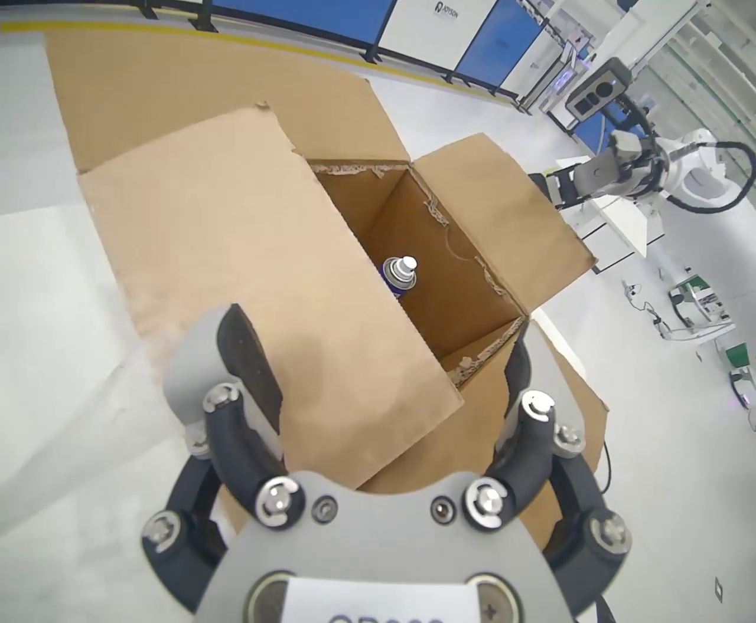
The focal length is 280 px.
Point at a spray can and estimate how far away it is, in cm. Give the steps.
Pixel: (397, 271)
Opposite edges: (391, 257), (411, 287)
Apparent size = √((411 - 391)² + (287 - 257)²) = 36 px
Real size ≈ 4.1 cm
Depth = focal length · real size / apparent size = 280 · 4.1 / 36 = 31.9 cm
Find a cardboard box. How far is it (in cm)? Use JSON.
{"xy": [494, 252], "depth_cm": 32.3}
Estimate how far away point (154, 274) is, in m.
0.142
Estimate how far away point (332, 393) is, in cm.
14.4
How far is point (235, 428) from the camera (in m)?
0.073
